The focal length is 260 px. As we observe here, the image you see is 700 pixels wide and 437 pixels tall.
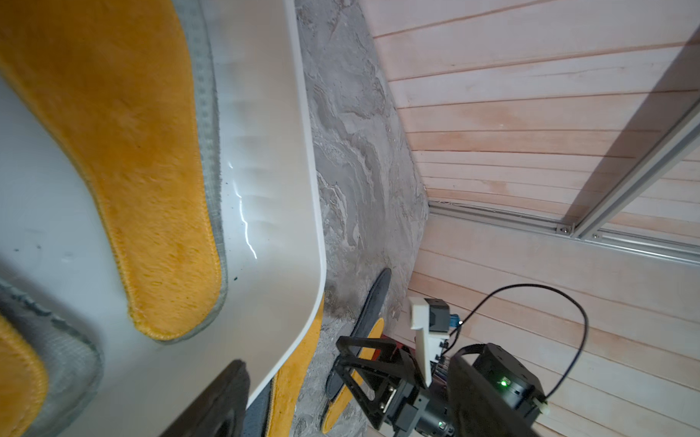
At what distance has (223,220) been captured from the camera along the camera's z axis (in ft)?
0.66

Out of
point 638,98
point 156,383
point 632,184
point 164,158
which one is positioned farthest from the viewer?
point 632,184

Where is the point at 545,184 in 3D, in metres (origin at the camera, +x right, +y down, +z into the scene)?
(0.430, -0.069, 0.568)

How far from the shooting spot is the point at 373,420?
280 millimetres

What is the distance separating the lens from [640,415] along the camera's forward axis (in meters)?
0.54

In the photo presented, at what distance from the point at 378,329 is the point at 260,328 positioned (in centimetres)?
40.3

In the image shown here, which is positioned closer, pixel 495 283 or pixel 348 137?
pixel 348 137

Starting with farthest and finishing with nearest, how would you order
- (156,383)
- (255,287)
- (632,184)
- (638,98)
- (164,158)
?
(632,184)
(638,98)
(255,287)
(156,383)
(164,158)

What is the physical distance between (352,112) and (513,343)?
68.2 centimetres

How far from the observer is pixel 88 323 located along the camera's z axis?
141 mm

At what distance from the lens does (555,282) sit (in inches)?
25.76

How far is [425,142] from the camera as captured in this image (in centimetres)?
56.1

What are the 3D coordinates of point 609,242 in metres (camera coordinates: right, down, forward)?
(0.619, 0.054, 0.615)

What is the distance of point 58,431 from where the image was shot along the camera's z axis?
5.13 inches

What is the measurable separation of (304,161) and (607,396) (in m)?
0.82

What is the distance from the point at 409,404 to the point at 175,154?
11.67 inches

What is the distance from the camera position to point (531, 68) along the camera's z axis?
0.35 meters

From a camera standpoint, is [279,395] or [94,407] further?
[279,395]

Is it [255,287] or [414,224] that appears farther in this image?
[414,224]

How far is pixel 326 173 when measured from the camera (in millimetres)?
306

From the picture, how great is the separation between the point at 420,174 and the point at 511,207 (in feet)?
0.86

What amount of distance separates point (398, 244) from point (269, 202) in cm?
42.0

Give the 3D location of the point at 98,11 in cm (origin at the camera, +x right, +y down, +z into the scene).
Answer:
(-10.7, -8.3, 11.0)
